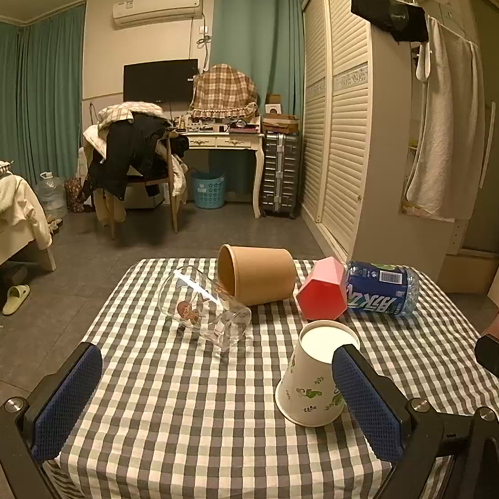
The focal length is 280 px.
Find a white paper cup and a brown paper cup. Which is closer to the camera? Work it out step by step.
White paper cup: at (309, 399), depth ≈ 20.4 cm
Brown paper cup: at (258, 275), depth ≈ 34.2 cm
Depths: 20.4 < 34.2
Closer: white paper cup
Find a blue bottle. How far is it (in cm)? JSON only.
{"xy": [377, 288], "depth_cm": 33.1}
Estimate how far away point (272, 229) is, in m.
2.075
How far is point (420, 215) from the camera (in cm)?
105.7
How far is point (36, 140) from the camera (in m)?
2.644
